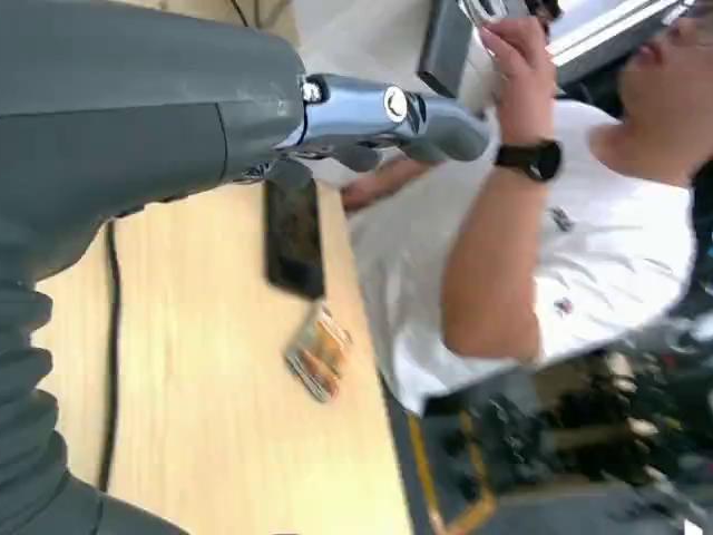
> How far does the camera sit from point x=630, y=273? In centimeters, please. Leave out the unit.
57.1
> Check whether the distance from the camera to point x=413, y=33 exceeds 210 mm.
yes
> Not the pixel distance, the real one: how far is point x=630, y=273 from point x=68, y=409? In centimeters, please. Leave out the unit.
57.8
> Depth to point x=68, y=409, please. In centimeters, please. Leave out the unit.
27.2
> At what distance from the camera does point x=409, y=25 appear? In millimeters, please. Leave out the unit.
409
